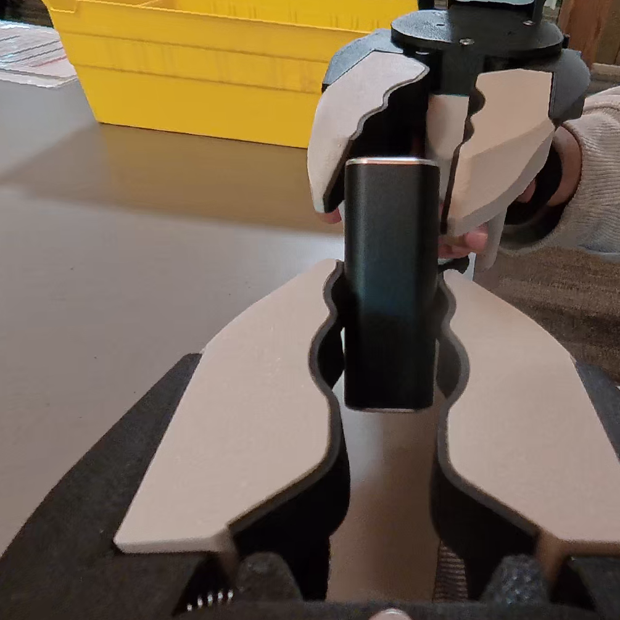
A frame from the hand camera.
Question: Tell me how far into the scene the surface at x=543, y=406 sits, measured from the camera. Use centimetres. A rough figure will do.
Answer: approximately 8 cm

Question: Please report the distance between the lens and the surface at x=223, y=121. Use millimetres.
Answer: approximately 459 mm

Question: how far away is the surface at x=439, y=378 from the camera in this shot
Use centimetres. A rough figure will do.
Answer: approximately 10 cm

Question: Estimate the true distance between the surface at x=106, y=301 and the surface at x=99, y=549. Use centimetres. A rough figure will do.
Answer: approximately 24 cm

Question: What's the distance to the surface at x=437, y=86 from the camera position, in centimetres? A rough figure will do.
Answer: approximately 20 cm

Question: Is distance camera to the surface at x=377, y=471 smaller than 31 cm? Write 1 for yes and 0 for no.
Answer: 1

